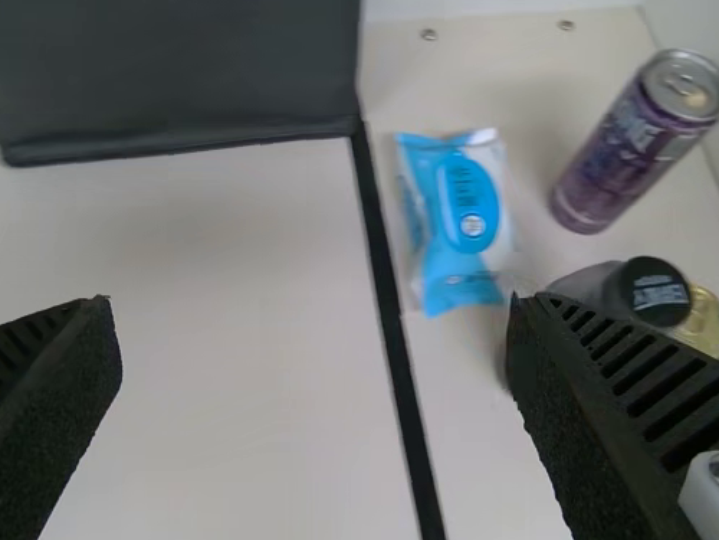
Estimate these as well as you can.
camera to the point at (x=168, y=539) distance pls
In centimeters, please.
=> around 36.3 cm
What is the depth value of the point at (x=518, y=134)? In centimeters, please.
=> around 51.4 cm
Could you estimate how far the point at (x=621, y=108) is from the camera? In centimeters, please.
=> around 36.5 cm
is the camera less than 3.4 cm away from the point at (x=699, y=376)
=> no
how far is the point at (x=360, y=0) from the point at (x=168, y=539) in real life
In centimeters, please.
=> around 37.7 cm
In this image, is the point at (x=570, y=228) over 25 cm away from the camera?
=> yes
